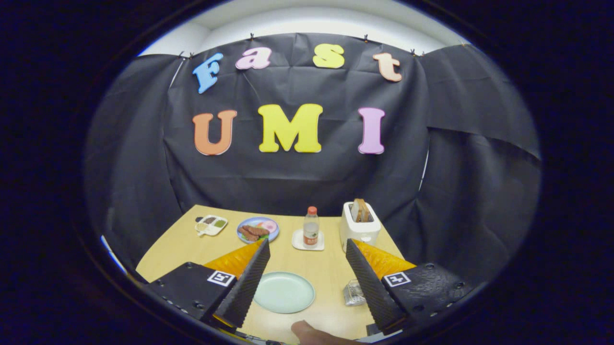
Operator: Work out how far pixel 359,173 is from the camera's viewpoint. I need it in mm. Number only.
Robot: 858
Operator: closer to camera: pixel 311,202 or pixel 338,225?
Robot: pixel 338,225
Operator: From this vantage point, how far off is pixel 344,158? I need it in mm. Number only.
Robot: 830
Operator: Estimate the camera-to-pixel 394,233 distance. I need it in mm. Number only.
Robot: 938
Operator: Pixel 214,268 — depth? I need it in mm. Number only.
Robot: 74
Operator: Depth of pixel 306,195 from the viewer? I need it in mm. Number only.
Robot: 887
